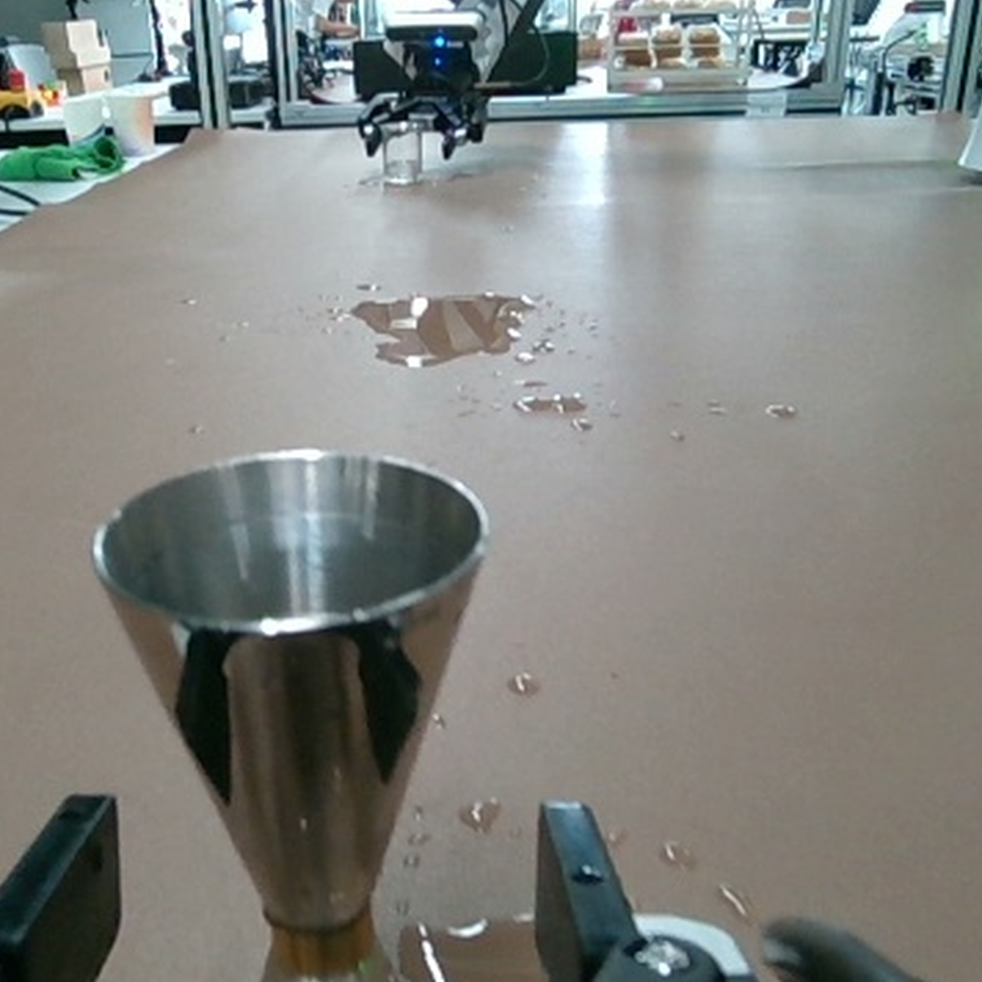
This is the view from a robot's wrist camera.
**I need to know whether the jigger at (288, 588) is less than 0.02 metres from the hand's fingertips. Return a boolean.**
false

